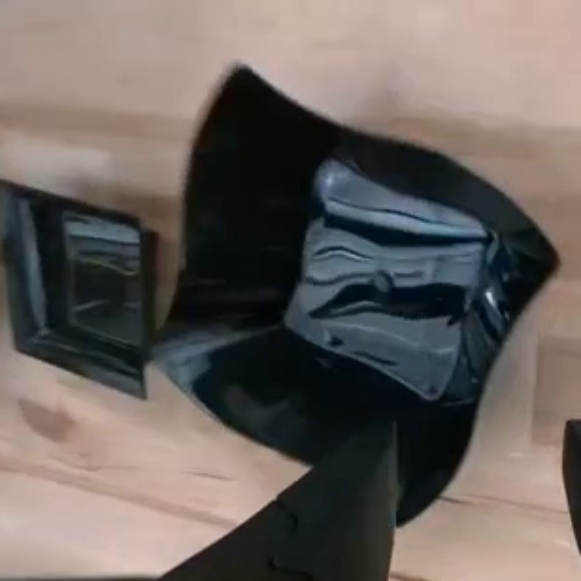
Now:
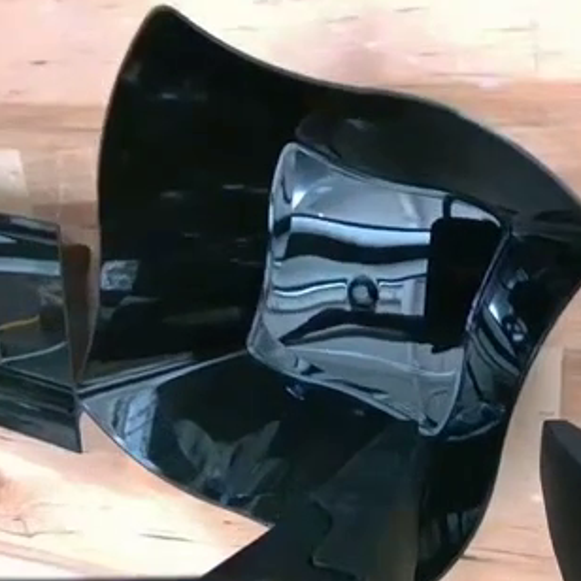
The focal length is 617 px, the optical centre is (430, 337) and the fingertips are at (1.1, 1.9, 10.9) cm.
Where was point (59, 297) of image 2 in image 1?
[129, 272]
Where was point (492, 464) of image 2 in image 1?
[470, 424]
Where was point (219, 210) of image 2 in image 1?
[271, 214]
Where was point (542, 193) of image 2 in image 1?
[514, 218]
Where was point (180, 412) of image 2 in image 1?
[228, 373]
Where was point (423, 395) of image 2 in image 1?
[427, 368]
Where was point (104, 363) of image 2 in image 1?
[174, 330]
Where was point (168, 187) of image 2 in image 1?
[236, 195]
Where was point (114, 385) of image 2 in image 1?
[181, 348]
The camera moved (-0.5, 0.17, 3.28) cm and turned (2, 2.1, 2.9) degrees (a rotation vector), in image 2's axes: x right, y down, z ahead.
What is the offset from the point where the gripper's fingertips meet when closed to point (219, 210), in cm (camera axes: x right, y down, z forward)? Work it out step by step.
Same point in image 1: (271, 214)
Lens distortion: small
With the camera's turn undone = (271, 214) rotated by (-2, -2.1, -2.9) degrees = (242, 244)
Disparity in y = 244 - 210 = 34 px
Pixels from centre = 244 - 337 = -93 px
Depth = (focal length × move down - pixels from centre × move ahead) / disparity = (617 × 0.17 - (-93) × 3.28) / 34 = (104.89 - (-305.04)) / 34 = 409.93 / 34 = 12.1 cm
Right of the camera = (x - centre x) × depth / focal length = (219 - 430) × 12.1 / 617 = -4.1 cm
Down from the camera = (y - centre y) × depth / focal length = (210 - 337) × 12.1 / 617 = -2.5 cm
Offset = (right, down, depth) - fingertips = (-4.1, -2.5, 12.1) - (1.1, 1.9, 10.9) = (-5.2, -4.4, 1.2) cm
Between the fingers? no
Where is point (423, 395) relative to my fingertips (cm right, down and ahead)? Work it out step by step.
Same point in image 1: (427, 368)
Lens distortion: small, but the parallax is too slight for a reliable depth
Depth ≈ 11.8 cm
Right of the camera = (x - centre x) × depth / focal length = (423 - 430) × 11.8 / 617 = -0.1 cm
Down from the camera = (y - centre y) × depth / focal length = (395 - 337) × 11.8 / 617 = 1.1 cm
Offset = (right, down, depth) - fingertips = (-0.1, 1.1, 11.8) - (1.1, 1.9, 10.9) = (-1.2, -0.8, 0.9) cm
Between the fingers? maybe
